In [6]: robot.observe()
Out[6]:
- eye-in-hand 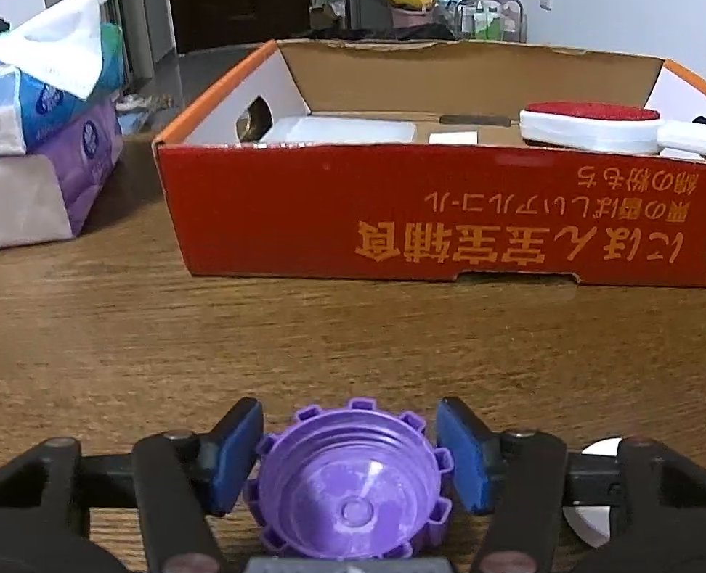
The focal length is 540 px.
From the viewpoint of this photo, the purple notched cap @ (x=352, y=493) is 136mm away.
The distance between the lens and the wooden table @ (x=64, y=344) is 223mm.
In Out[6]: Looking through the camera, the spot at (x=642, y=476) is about 80mm away.
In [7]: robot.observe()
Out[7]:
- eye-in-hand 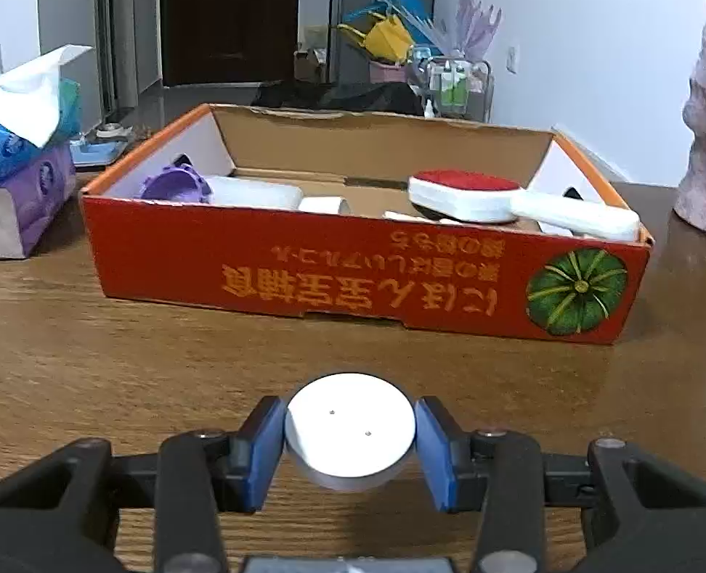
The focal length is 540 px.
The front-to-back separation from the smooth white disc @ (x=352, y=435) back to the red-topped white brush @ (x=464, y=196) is 220mm.
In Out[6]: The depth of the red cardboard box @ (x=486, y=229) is 225mm.
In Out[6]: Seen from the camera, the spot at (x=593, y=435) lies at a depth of 172mm.
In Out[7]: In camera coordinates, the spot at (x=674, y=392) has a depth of 264mm.
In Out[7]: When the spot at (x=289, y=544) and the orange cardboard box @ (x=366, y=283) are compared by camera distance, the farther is the orange cardboard box @ (x=366, y=283).
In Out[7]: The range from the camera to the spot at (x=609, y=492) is 78mm.
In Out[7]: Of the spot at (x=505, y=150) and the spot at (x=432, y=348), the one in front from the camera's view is the spot at (x=432, y=348).
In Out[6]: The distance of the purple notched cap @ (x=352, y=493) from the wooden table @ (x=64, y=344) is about 160mm.
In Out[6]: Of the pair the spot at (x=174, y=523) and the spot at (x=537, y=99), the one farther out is the spot at (x=537, y=99).
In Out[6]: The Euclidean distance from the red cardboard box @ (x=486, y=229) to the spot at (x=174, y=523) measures 184mm.
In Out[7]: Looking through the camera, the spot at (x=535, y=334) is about 300mm away.
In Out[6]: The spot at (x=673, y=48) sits 922mm from the camera.
